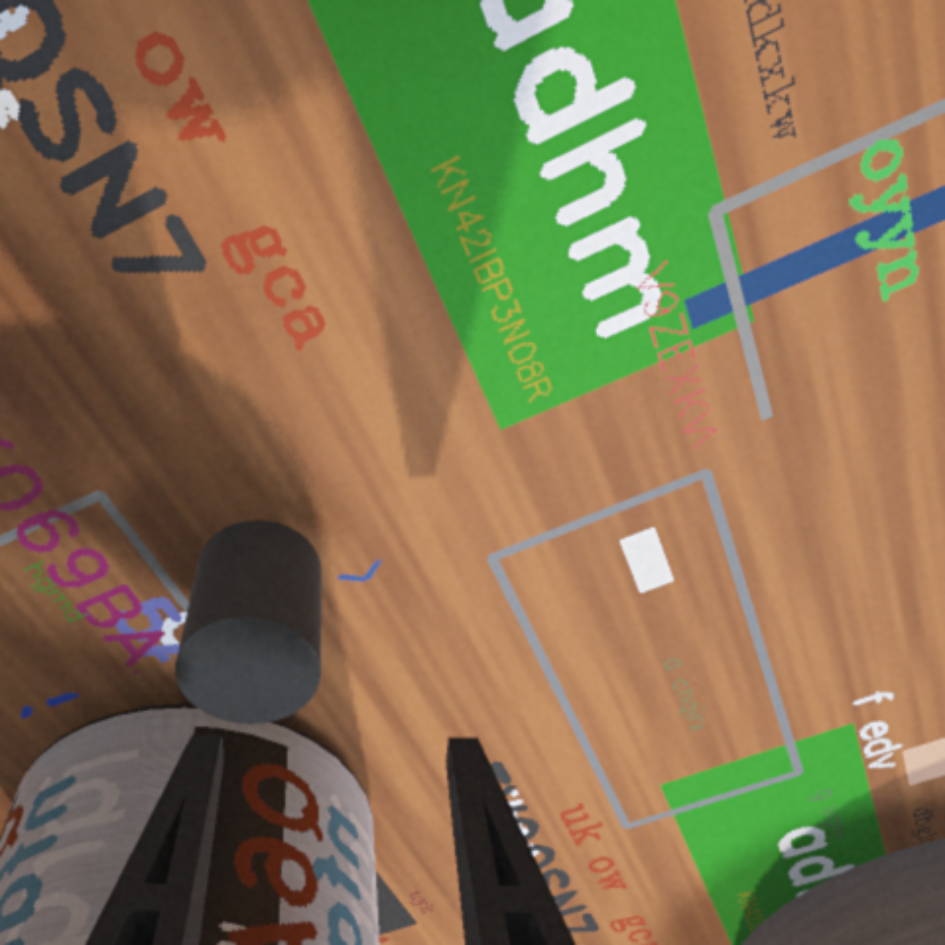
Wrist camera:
Prompt: Gripper needs to go left or right to reach the cap?
Response: left

Prompt: Point (928, 516) — how much sideways and how much up or down to line up? Answer in centimeters. Roughly is fine.
Response: right 10 cm and up 1 cm

Prompt: my fingertips and point (91, 615): how far apart? Answer in centimeters. Roughly is fine.
Response: 6 cm

Prompt: Determine the axial distance between the fingertips and the cap. Answer in centimeters. Roughly is fine.
Response: 1 cm

Prompt: how much the gripper must go left-right, up-down and front-back for touching point (292, 544)? Answer in centimeters. Roughly is fine.
Response: left 1 cm, up 1 cm and forward 3 cm

Prompt: Estimate how much forward motion is left before the fingertips draw level with point (928, 516). Answer in centimeters. Roughly is fine.
Response: 4 cm

